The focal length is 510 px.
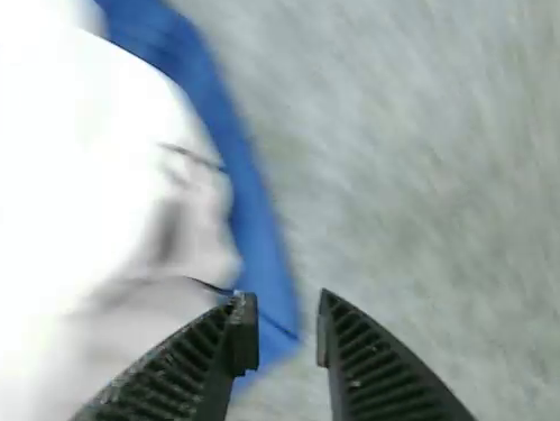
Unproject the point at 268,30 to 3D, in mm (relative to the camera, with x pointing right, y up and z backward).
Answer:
(-5, 72, -206)

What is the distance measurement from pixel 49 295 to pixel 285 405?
3.99 inches

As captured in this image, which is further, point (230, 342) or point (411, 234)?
point (411, 234)

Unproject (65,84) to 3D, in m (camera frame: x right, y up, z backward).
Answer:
(-0.082, 0.048, -0.196)

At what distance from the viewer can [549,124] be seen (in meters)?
0.21

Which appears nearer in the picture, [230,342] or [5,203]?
[230,342]

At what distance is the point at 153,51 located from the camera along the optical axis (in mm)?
198

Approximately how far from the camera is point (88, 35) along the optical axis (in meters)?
0.20

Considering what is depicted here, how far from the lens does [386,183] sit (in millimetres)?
209

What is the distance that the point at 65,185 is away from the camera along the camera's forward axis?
195 mm

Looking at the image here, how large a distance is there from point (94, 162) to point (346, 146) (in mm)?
99

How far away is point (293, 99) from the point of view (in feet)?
0.68

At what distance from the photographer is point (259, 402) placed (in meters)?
0.21

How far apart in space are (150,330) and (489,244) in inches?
5.58

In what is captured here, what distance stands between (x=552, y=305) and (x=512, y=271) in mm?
22

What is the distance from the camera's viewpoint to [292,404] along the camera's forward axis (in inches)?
8.12

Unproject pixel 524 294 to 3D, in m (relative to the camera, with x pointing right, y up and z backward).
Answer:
(0.101, -0.035, -0.211)

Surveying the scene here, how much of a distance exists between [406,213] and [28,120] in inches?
5.98

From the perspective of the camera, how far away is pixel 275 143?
20.7 centimetres

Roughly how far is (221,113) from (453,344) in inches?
5.20

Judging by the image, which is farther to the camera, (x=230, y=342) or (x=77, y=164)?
(x=77, y=164)
